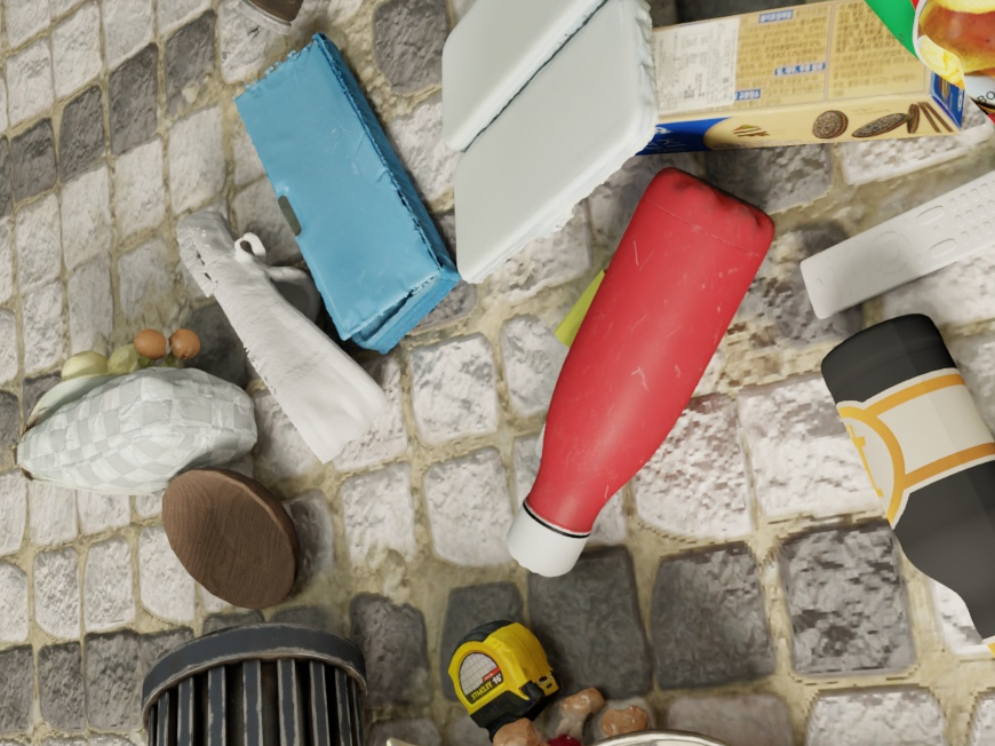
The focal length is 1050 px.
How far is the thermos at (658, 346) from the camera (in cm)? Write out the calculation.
Edge pixels: (723, 191), (532, 573)
Real size across the view ≈ 23.7 cm
Size in the image = √((723 − 532)² + (573 − 191)²) = 427 px
Distance = focal length × real size / size in the image = 1050 × 23.7 / 427 = 58.3 cm
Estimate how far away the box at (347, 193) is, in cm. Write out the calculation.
Edge pixels: (278, 63), (411, 328)
Real size across the view ≈ 20.9 cm
Size in the image = √((411 − 278)² + (328 − 63)²) = 297 px
Distance = focal length × real size / size in the image = 1050 × 20.9 / 297 = 73.9 cm
